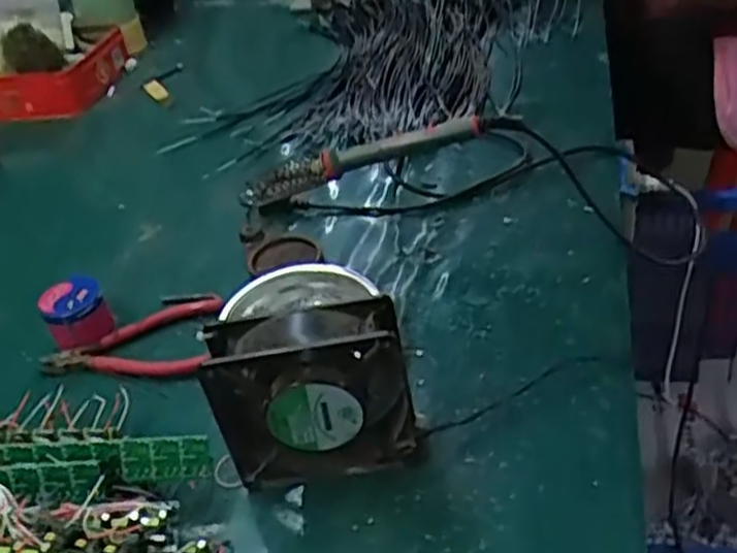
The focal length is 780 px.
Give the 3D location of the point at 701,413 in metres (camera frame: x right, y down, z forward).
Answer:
(0.564, 0.232, 1.318)

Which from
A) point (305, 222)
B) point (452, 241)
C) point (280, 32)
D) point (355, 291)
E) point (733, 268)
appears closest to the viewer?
point (355, 291)

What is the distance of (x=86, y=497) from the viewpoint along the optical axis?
1.609 feet

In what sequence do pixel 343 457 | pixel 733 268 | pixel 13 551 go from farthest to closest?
pixel 733 268 > pixel 343 457 > pixel 13 551

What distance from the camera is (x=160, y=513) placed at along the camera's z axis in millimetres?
472

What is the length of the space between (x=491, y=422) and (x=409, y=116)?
0.42 m

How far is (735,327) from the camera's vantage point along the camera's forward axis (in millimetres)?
1292

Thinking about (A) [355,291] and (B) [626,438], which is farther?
(A) [355,291]

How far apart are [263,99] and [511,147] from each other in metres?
0.33

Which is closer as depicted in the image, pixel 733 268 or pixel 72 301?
pixel 72 301

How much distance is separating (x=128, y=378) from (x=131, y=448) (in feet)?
0.42

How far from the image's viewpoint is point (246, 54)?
1.09 meters

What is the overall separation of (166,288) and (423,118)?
0.33 meters

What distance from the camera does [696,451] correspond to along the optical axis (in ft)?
4.14

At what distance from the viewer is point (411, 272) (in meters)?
0.68

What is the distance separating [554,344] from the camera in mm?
572

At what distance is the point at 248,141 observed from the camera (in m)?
0.88

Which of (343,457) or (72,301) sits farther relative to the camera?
(72,301)

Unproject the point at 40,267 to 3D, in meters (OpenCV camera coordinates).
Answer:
(-0.328, -0.009, 0.778)

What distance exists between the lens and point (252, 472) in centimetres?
50.7

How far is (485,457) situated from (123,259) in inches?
16.89

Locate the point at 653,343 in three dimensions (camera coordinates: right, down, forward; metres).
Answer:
(0.370, 0.086, 1.010)

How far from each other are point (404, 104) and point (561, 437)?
46.3cm
